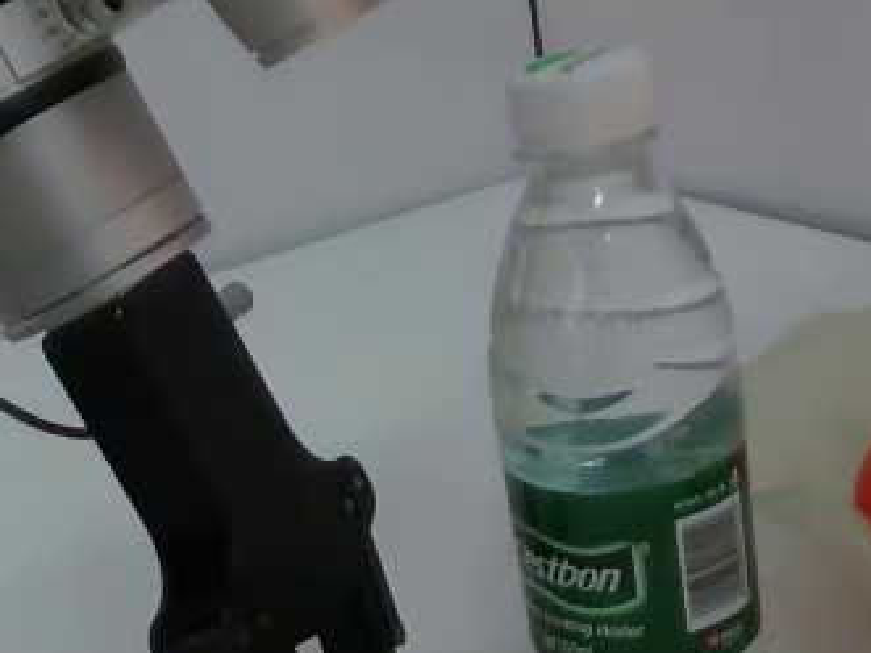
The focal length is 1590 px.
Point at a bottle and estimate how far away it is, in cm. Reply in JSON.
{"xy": [627, 459], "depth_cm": 37.1}
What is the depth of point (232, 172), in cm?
91.8
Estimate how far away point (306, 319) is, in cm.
81.6
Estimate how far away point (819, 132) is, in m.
0.75
